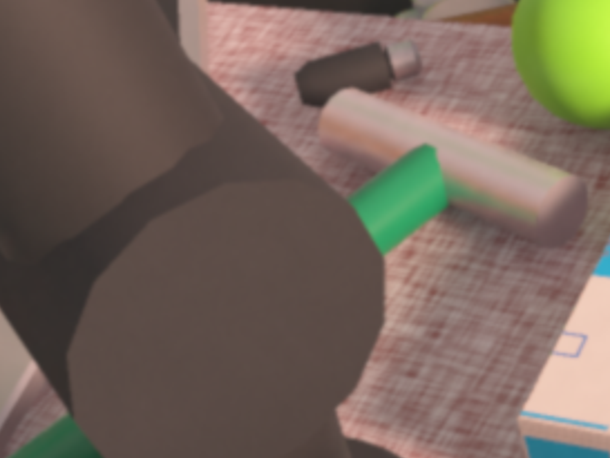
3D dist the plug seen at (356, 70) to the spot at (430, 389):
17.5 cm
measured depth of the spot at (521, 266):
62.9 cm
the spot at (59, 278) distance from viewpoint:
38.9 cm
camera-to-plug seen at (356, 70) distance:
72.0 cm
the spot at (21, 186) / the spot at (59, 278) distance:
2.3 cm
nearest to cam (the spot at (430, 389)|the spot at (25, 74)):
the spot at (25, 74)
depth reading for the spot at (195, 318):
39.4 cm
